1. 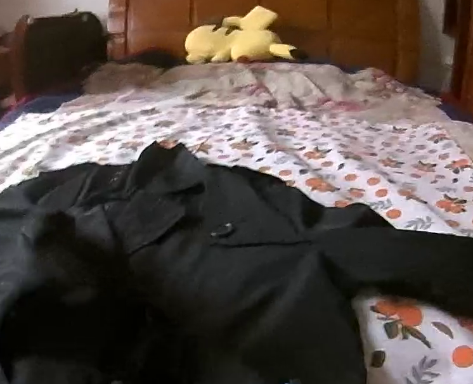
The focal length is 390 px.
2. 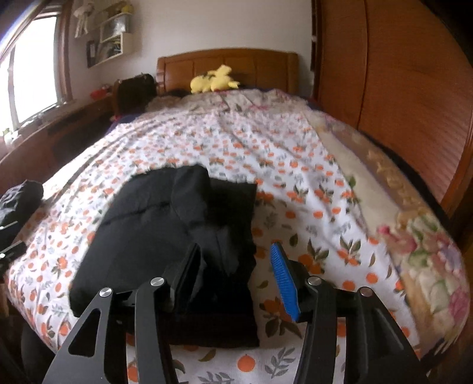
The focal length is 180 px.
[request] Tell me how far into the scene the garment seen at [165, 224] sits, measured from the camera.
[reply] 22.4 cm.
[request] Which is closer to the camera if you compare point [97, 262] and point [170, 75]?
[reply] Point [97, 262].
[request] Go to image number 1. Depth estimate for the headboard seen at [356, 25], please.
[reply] 169.9 cm.
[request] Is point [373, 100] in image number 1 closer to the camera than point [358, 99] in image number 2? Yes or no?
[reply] No.
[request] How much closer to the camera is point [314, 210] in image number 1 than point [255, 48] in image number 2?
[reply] 92.3 cm.
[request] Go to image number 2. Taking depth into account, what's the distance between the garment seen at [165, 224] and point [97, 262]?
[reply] 11.7 cm.
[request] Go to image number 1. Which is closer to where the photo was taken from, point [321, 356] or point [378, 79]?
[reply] Point [321, 356].
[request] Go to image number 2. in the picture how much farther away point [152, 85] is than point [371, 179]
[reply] 112.3 cm.
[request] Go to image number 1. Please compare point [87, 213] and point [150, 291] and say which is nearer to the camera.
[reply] Point [150, 291].
